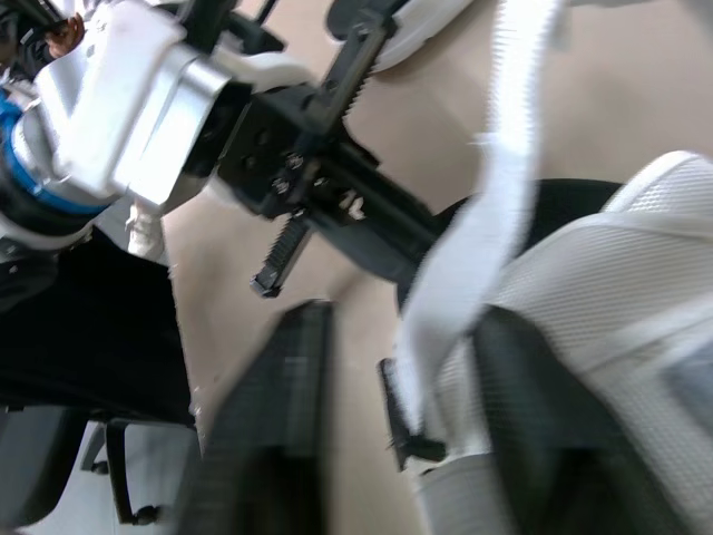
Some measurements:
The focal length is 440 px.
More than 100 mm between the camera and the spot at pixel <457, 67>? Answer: yes
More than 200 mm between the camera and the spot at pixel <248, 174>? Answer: no
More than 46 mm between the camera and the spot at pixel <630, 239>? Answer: yes
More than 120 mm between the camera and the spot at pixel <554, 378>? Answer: no
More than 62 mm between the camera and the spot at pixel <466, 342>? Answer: yes
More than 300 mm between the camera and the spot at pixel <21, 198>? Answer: no
